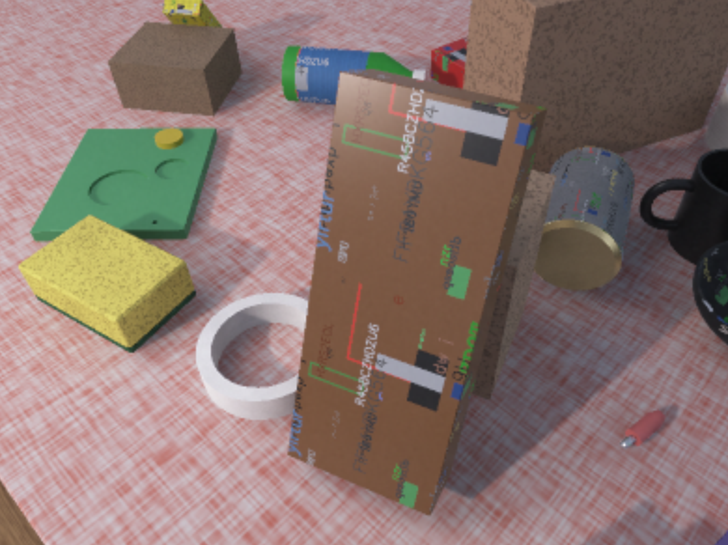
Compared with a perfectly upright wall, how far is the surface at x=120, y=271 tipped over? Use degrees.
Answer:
around 90 deg
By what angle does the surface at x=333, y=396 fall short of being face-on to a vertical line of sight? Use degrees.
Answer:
around 65 deg
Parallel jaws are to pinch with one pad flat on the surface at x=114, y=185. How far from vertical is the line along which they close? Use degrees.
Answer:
around 1 deg
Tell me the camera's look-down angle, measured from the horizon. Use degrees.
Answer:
around 46 deg
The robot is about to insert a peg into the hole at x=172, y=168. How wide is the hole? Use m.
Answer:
around 0.033 meters
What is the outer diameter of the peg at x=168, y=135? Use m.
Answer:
around 0.028 meters
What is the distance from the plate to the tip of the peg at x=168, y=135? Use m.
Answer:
around 0.007 meters
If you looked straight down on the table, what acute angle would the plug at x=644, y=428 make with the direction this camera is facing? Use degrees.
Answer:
around 57 deg
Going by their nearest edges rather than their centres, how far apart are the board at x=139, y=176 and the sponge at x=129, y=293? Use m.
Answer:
around 0.010 meters
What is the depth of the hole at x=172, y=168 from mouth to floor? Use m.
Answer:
around 0.004 meters
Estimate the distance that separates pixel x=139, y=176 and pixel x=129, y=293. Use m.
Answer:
around 0.192 meters
